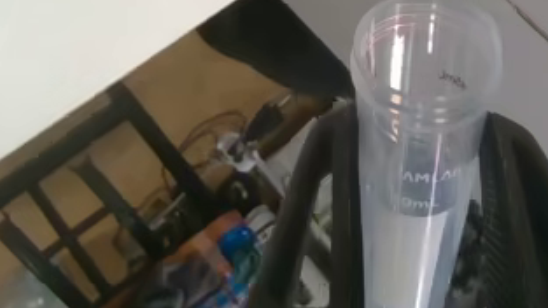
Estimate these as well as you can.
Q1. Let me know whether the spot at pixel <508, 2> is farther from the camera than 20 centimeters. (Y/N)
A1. Y

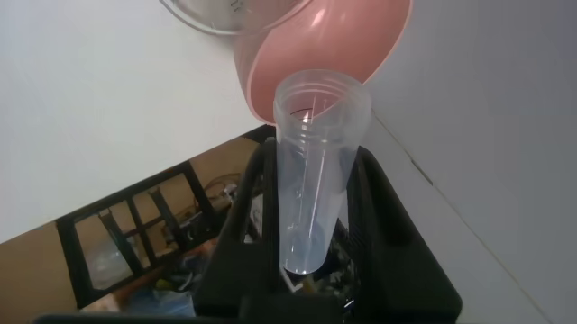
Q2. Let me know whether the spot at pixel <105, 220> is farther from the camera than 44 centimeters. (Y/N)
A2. Y

